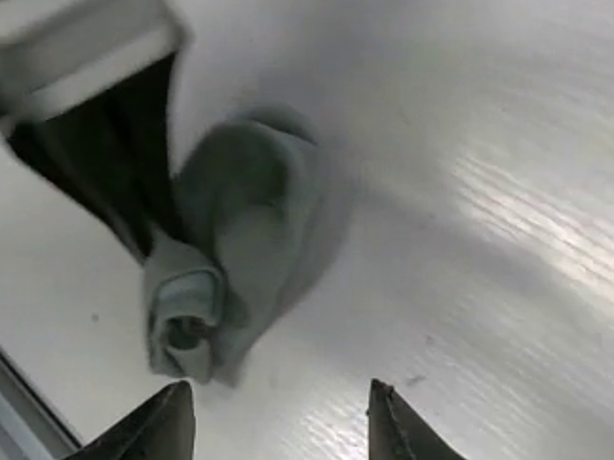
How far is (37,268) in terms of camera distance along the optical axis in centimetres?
37.5

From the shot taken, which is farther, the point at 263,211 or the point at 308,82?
the point at 308,82

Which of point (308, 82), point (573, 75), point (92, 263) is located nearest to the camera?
point (573, 75)

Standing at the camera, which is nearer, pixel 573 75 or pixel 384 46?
pixel 573 75

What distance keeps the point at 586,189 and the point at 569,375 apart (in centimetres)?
6.2

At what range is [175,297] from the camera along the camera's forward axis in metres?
0.28

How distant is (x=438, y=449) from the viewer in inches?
4.13

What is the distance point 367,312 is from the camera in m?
0.27

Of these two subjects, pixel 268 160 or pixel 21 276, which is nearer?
pixel 268 160

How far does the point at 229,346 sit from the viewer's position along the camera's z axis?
0.30m

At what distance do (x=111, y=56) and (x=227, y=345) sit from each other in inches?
6.01

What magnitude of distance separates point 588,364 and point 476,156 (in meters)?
0.08

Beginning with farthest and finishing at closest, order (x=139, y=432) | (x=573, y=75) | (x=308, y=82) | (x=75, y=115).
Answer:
(x=308, y=82)
(x=573, y=75)
(x=75, y=115)
(x=139, y=432)

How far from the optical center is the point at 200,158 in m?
0.32

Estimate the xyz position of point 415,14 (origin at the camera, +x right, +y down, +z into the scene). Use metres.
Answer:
(0.042, -0.084, 0.304)

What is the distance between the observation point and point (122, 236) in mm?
294

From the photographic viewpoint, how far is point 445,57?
0.29 metres

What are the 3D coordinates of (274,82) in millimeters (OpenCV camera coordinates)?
(-14, -63, 331)

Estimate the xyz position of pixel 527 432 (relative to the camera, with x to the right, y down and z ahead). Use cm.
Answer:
(7.0, 6.4, 23.1)

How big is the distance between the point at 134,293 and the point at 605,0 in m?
0.22

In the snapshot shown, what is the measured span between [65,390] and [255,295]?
0.369ft

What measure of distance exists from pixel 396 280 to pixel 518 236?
0.150 feet

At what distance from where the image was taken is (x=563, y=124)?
0.847 ft
